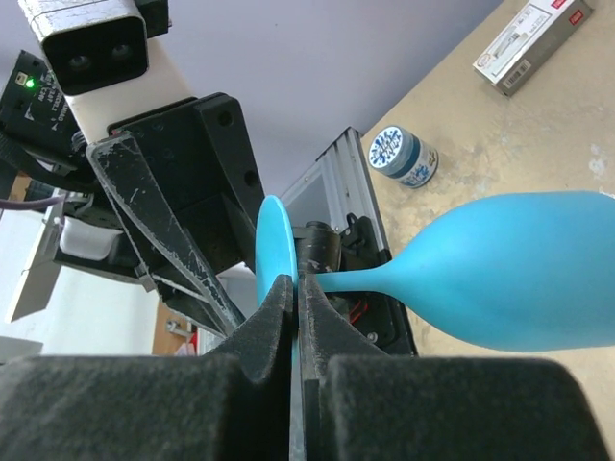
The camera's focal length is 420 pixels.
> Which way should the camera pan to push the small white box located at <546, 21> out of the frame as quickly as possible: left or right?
Left.
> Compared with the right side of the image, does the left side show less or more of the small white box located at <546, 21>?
Less.
